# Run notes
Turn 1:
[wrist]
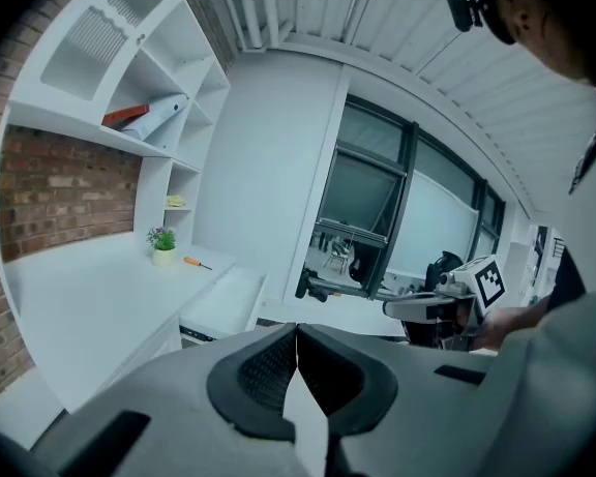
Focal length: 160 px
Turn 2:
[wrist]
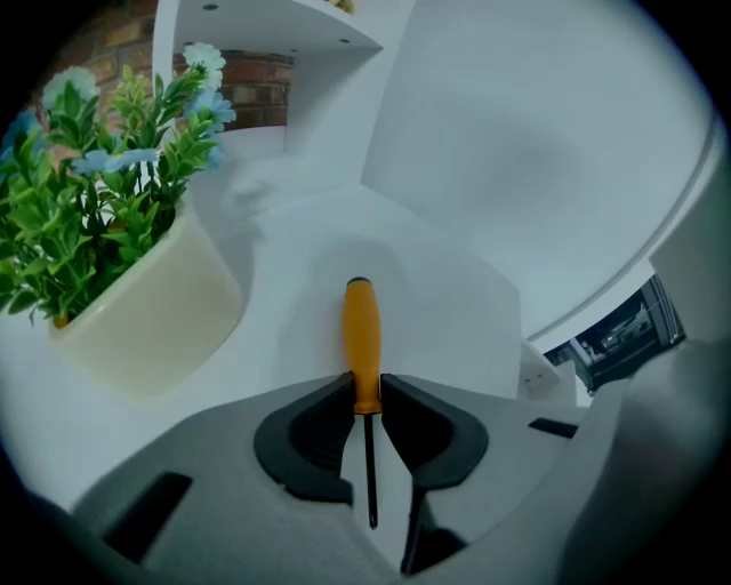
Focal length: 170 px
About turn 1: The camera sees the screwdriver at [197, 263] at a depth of 69.1 centimetres.
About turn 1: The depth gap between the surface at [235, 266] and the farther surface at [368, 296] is 68.6 centimetres.
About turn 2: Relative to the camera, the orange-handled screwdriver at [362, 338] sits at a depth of 11.4 centimetres.
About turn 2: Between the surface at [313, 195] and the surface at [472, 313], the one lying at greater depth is the surface at [313, 195].
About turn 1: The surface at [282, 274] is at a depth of 130.2 centimetres.
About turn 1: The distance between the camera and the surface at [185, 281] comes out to 53.5 centimetres.
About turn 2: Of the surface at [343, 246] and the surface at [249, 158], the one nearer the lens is the surface at [343, 246].
